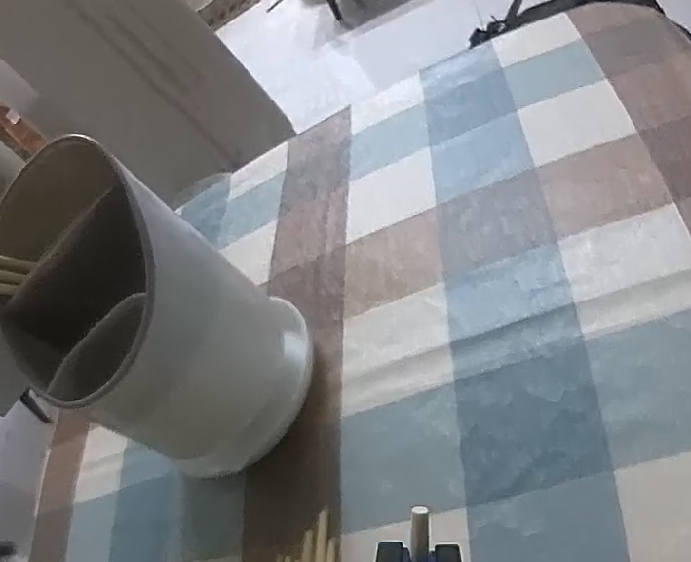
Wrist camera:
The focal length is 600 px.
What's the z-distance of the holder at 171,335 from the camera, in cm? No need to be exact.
26 centimetres

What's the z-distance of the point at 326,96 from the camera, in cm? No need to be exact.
141 centimetres

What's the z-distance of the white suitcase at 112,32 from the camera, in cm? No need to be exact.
90 centimetres

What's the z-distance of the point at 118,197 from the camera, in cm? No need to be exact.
27 centimetres

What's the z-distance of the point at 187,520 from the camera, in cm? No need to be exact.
33 centimetres

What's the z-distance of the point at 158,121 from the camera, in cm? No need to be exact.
101 centimetres

